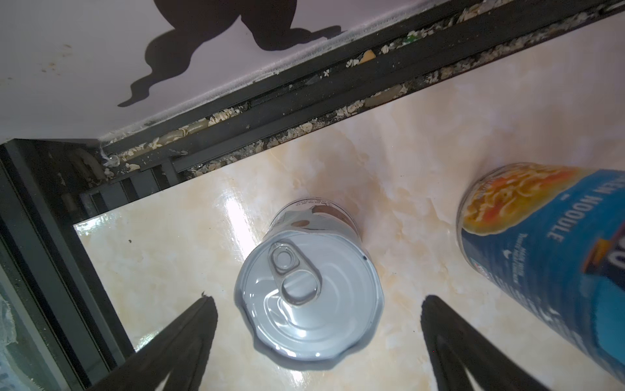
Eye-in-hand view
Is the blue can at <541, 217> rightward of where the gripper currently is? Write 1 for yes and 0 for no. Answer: 1
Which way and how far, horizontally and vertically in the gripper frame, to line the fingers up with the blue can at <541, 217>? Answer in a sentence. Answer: Aligning the claw with the blue can at <541, 217> in gripper coordinates takes 4.4 inches to the right and 1.0 inches up.
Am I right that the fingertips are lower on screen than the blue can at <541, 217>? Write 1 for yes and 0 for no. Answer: 1.
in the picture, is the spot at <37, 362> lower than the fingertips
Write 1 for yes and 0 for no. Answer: 1.
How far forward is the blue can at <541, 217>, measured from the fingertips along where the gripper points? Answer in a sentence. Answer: The axial distance from the jaws to the blue can at <541, 217> is 1.0 inches.
